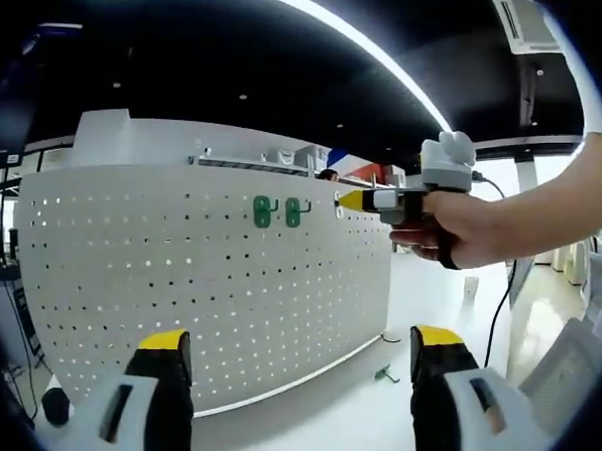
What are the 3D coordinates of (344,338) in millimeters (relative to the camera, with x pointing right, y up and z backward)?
(91, -236, -394)

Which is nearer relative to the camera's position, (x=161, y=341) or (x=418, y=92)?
(x=161, y=341)

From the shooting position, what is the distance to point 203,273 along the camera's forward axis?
9.40 inches

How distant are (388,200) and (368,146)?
414.6 cm

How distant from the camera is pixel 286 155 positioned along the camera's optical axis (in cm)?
280.1

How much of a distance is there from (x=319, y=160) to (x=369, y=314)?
2.940 meters

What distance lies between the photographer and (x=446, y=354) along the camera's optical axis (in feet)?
0.218

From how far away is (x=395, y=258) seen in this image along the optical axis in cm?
169.8

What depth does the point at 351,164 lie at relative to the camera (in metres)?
4.422

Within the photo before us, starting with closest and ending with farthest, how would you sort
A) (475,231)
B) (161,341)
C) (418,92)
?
1. (161,341)
2. (475,231)
3. (418,92)

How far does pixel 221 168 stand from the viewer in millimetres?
254

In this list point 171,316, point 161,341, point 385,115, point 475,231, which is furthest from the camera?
point 385,115

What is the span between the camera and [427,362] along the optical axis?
0.215ft

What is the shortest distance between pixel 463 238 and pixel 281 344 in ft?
0.981

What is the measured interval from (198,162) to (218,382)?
2.108m

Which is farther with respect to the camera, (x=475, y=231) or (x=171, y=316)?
(x=171, y=316)

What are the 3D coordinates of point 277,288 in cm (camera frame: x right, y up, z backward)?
(-3.4, -9.2, -30.3)

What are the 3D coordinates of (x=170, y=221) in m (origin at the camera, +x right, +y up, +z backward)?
(-0.151, 0.005, -0.216)

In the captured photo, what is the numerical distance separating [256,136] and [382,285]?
300.2 centimetres

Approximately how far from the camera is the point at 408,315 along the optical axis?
1.923 feet

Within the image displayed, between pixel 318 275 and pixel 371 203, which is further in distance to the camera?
pixel 318 275

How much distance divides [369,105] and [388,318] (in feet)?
9.918

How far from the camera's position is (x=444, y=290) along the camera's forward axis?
2.491 feet
